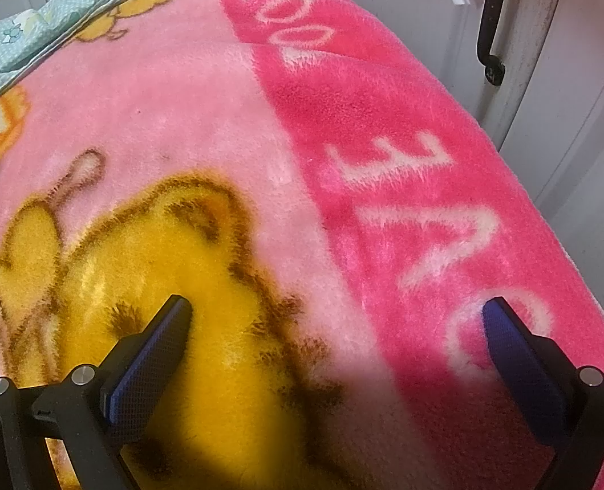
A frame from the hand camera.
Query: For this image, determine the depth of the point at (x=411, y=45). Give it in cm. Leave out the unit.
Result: 30.2
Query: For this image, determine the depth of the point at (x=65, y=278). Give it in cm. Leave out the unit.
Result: 12.0
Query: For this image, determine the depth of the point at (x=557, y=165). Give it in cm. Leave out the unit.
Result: 18.4
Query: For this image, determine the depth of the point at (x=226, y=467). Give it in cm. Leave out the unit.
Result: 8.5
